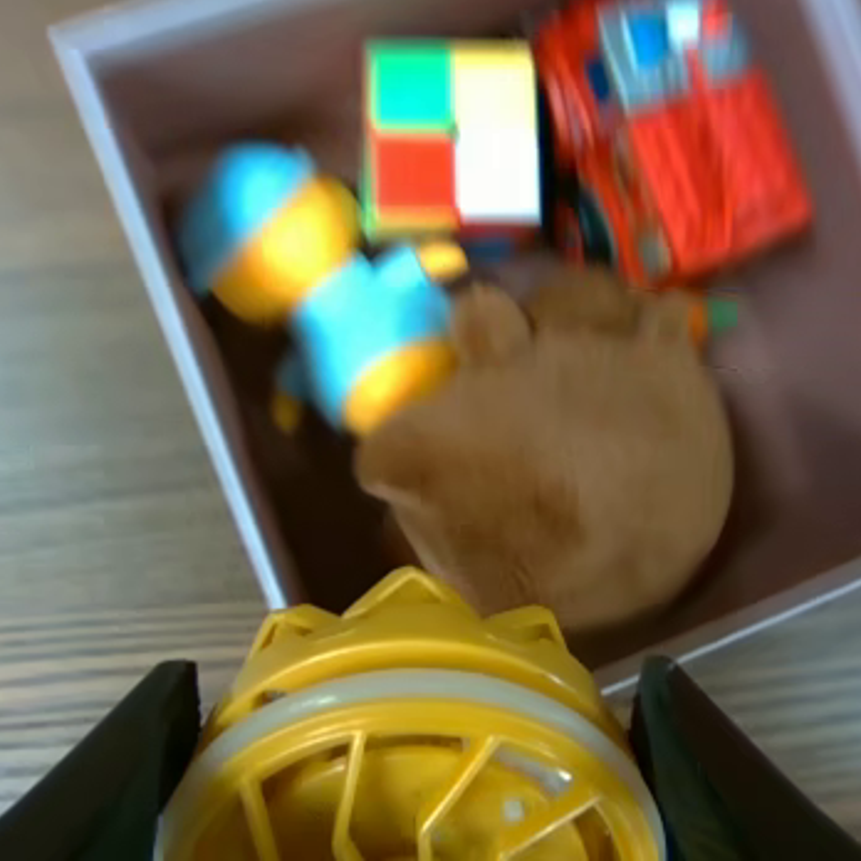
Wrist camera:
Judging by the image, how wide do you think the cube near <451, 176> is? Tell me briefly. Answer: 50 mm, roughly.
What depth does the camera see the cube near <451, 176> at? Tell me briefly. Answer: Looks like 237 mm.
Camera distance of the red toy? Tell me briefly. Answer: About 244 mm from the camera.
